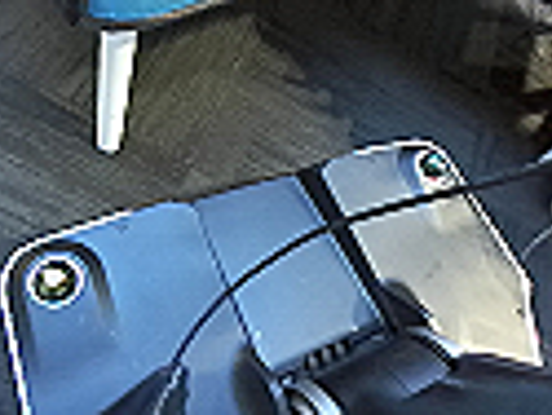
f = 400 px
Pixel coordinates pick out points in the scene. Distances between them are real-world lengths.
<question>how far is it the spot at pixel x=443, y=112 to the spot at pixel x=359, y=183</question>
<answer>The distance from the spot at pixel x=443, y=112 to the spot at pixel x=359, y=183 is 68.8 centimetres.</answer>
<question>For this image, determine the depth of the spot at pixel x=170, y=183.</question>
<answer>The distance from the camera to the spot at pixel x=170, y=183 is 78.3 centimetres.</answer>
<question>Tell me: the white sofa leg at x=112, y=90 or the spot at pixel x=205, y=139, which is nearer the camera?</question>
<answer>Of the spot at pixel x=205, y=139 and the white sofa leg at x=112, y=90, the one nearer the lens is the white sofa leg at x=112, y=90.</answer>
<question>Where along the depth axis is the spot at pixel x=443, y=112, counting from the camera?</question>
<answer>The distance from the camera to the spot at pixel x=443, y=112 is 116.1 centimetres.</answer>
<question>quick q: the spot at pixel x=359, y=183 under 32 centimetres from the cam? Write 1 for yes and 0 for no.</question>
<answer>0</answer>
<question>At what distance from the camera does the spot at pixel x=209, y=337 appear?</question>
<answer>Along the camera's viewing axis, the spot at pixel x=209, y=337 is 42.9 centimetres out.</answer>
